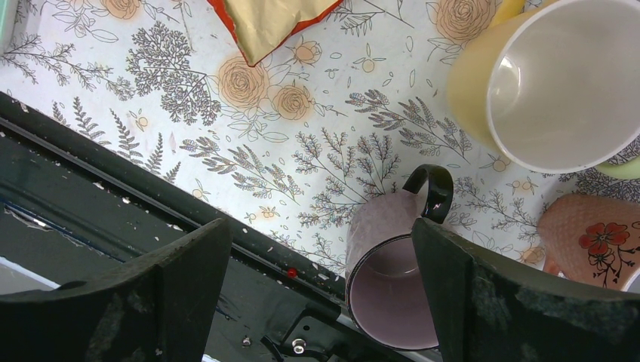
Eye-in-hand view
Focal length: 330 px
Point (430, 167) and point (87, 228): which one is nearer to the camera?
point (430, 167)

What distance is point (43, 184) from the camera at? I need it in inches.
approximately 11.3 in

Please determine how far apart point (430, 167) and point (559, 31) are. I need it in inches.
approximately 3.9 in

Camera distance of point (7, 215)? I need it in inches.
approximately 11.6 in

